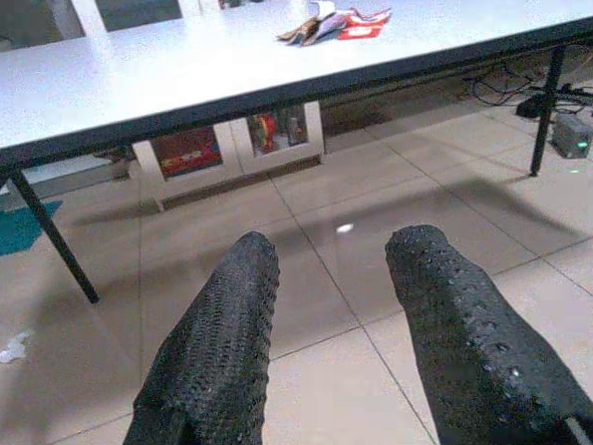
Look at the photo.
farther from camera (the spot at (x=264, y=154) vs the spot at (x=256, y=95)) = The spot at (x=264, y=154)
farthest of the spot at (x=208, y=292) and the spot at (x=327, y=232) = The spot at (x=327, y=232)
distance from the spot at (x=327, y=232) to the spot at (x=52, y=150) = 0.900 m
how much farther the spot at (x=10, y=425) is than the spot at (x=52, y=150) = 0.482 m
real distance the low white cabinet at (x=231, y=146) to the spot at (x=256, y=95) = 1.005 m
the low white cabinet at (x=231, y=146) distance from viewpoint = 1.406 m
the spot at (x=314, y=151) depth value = 1.508 m
